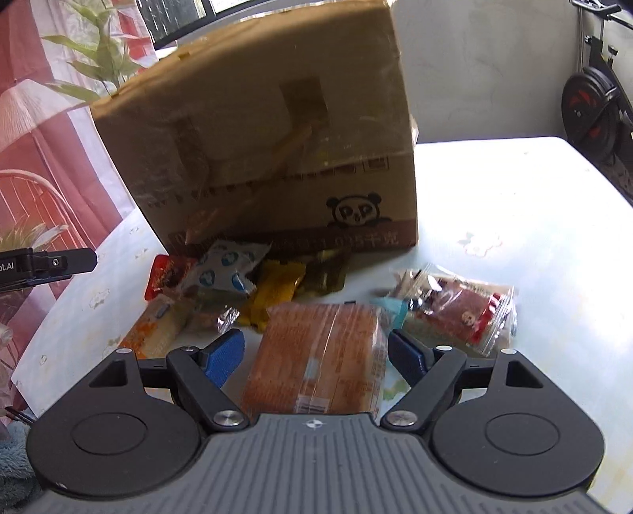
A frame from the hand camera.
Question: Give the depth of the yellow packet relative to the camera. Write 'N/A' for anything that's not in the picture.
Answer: 10.0in.

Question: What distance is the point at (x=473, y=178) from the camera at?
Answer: 13.2in.

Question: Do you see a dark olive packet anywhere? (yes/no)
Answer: Yes.

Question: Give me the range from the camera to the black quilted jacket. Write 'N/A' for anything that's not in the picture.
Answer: N/A

